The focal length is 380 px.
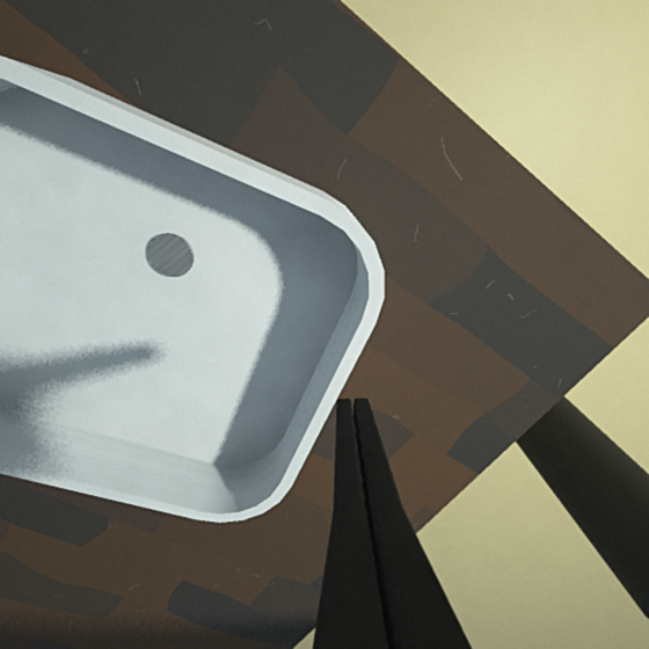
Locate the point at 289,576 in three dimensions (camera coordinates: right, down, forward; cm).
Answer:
(-2.9, 20.4, 31.1)

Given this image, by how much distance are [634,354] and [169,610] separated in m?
1.285

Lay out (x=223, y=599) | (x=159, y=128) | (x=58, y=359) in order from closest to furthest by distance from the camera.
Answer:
(x=159, y=128) → (x=58, y=359) → (x=223, y=599)

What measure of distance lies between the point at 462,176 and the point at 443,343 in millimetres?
94

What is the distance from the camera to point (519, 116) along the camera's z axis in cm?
82.8

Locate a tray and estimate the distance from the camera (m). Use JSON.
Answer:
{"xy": [150, 344], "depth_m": 0.217}

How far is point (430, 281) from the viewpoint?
0.214 m

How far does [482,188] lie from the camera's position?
195 millimetres

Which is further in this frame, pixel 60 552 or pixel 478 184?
pixel 60 552

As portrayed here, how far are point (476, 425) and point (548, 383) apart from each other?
53 millimetres

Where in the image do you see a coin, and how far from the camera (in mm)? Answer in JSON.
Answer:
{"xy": [170, 255], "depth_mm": 195}

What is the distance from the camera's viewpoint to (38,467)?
20.5 cm

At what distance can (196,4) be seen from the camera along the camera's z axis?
15.9 cm

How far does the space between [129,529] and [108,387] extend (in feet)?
0.406

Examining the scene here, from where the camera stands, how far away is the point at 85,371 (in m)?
0.222

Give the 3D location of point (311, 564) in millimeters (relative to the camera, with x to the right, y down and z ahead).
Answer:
(-11, 192, 307)

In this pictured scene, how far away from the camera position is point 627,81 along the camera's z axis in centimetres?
81.2

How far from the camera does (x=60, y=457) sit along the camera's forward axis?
215 mm
